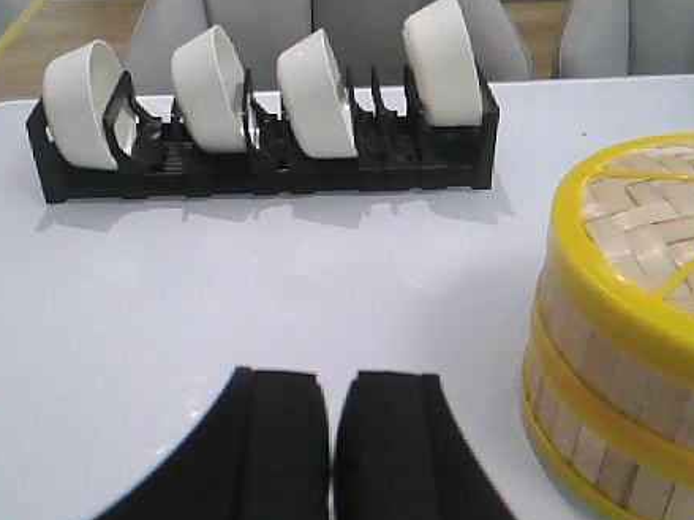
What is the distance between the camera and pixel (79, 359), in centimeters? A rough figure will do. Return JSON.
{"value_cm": 53}
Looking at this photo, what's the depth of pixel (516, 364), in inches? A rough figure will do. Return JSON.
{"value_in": 21}
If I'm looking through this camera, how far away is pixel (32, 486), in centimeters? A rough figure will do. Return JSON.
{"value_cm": 45}
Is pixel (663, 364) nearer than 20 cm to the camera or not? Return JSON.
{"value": false}
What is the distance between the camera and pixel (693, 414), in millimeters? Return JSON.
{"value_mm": 358}
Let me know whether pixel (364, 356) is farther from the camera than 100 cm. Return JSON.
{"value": false}
